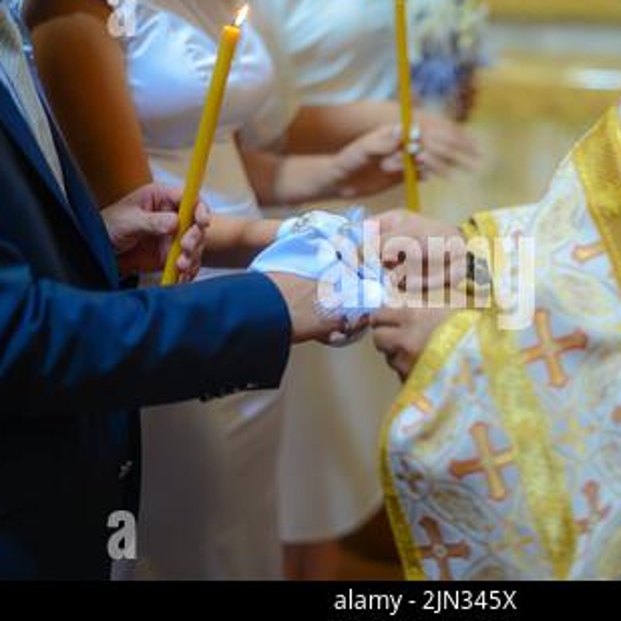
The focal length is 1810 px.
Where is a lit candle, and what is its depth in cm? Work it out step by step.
Pixel: (205, 139)
Edge pixels: (167, 284), (244, 7)
Size in pixels = √((244 - 167)² + (284 - 7)²) = 288 px
Physical size ≈ 26.0 cm
Distance from the camera = focal length × physical size / size in pixels = 1810 × 26.0 / 288 = 163.4 cm
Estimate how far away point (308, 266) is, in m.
1.650
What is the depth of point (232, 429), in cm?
206.8
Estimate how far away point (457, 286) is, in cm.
168.5
